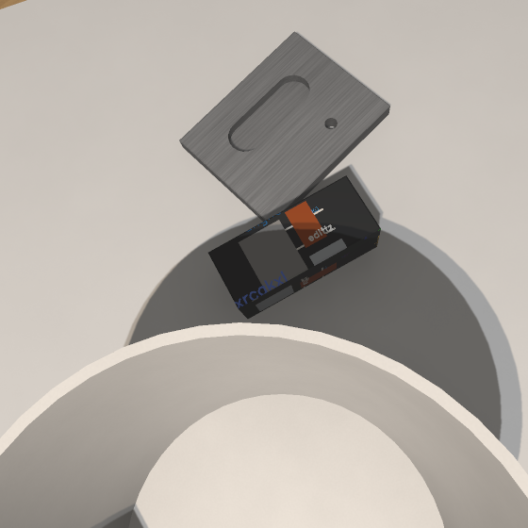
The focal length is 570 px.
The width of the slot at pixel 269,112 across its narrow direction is 19 mm.
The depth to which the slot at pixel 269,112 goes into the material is 6 mm.
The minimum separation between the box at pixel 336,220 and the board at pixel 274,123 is 5 mm.
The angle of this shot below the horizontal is 73°.
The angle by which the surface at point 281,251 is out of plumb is 90°.
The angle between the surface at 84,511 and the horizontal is 84°.
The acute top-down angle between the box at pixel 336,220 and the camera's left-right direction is 28°.
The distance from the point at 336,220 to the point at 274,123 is 80 mm.
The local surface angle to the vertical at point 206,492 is 90°.
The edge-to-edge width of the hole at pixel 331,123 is 7 mm.
